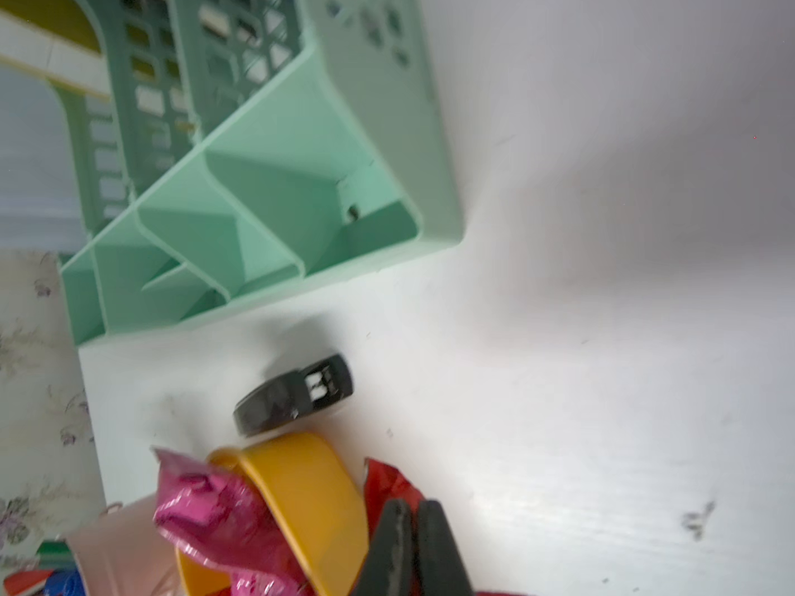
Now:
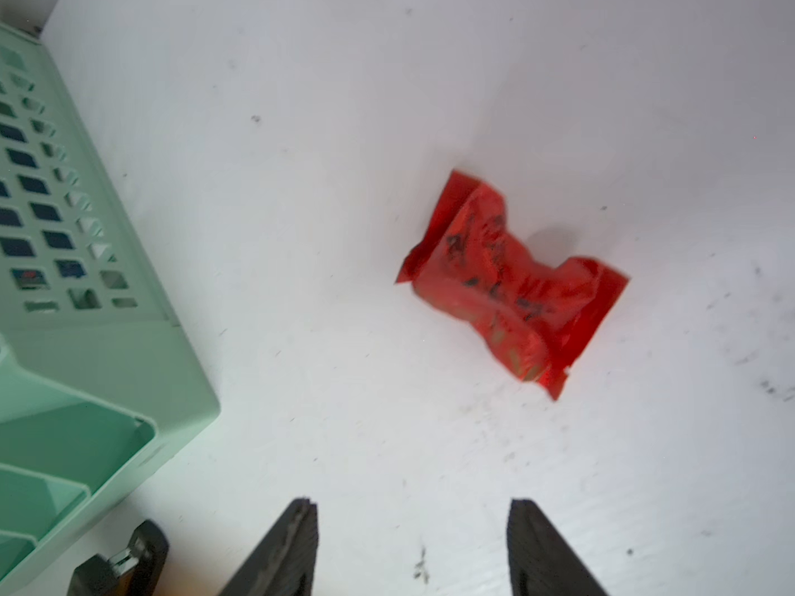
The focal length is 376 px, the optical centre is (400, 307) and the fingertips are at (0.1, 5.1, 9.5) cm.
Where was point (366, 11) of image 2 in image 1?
out of view
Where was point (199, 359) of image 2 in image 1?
[455, 168]
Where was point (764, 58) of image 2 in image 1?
out of view
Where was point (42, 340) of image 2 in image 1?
[341, 55]
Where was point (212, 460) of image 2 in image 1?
[430, 292]
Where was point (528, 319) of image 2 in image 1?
out of view
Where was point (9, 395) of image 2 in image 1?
[280, 120]
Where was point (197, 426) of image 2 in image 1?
[434, 245]
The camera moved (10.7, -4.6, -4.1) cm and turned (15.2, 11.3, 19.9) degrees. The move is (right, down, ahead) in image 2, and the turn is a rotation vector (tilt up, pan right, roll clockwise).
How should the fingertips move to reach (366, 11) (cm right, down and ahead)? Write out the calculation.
Same point in image 1: out of view, so can't triangulate
Depth: about 19.3 cm
Right of the camera: about -1.8 cm
Down from the camera: about -14.2 cm
From the fingertips = (right, down, depth) - fingertips = (-1.8, -14.2, 19.3) - (0.1, 5.1, 9.5) = (-1.9, -19.3, 9.8) cm
Between the fingers? no
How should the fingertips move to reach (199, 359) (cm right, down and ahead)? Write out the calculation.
Same point in image 1: (455, 168)
Lens distortion: small
With the camera's turn undone = (455, 168) rotated by (-15.2, -11.3, -19.9) degrees = (349, 275)
Parallax in x = 349 - 199 = 150 px
Pixels from centre = 349 - 400 = -51 px
Depth = (focal length * move right - pixels from centre * move ahead) / parallax = (376 * 10.7 - (-51) * (-4.1)) / 150 = (4023.2 - 209.1) / 150 = 3814.1 / 150 = 25.4 cm
Right of the camera: about -13.6 cm
Down from the camera: about 3.3 cm
From the fingertips = (right, down, depth) - fingertips = (-13.6, 3.3, 25.4) - (0.1, 5.1, 9.5) = (-13.7, -1.8, 15.9) cm
Between the fingers? no
